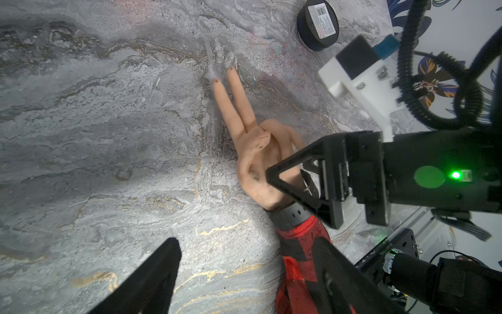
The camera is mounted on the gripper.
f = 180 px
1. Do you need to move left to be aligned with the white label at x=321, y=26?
No.
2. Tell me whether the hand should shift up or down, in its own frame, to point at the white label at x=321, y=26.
up
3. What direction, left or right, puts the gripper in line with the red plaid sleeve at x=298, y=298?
right
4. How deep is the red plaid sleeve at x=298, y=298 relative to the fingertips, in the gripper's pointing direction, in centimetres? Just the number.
5.2
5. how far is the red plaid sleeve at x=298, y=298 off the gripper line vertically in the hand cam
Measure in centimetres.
down: 16.2
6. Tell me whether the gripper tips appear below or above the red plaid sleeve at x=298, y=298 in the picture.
Above.
